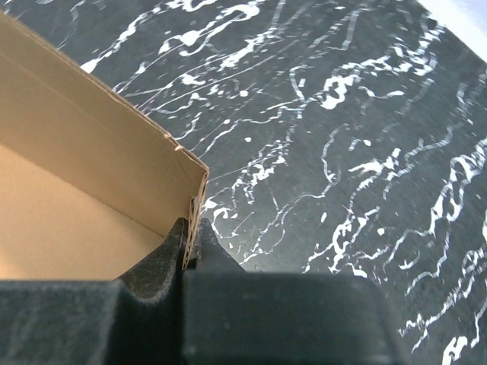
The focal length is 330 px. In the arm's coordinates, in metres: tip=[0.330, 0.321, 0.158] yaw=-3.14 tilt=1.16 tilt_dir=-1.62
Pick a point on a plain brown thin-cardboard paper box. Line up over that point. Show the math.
Plain brown thin-cardboard paper box: pixel (50, 193)
Going straight down, the gripper lands at: (179, 251)
Gap right in the picture ≈ -0.108 m
Gap up in the picture ≈ 0.047 m
Picture right, in the arm's axes = (cos(yaw), sin(yaw)) = (cos(-3.14), sin(-3.14)) = (-1.000, -0.002)
Picture up, in the arm's axes = (-sin(yaw), cos(yaw)) = (0.002, -1.000)
Move = gap right · picture right + gap up · picture up = -0.108 · (-1.000, -0.002) + 0.047 · (0.002, -1.000) = (0.108, -0.047) m
Target = tip + move = (0.330, 0.321) + (0.108, -0.047) = (0.438, 0.274) m
Distance to move = √(0.108² + (-0.047)²) = 0.118 m
Already lined up (within 0.02 m)? 0.118 ≥ 0.02, so no
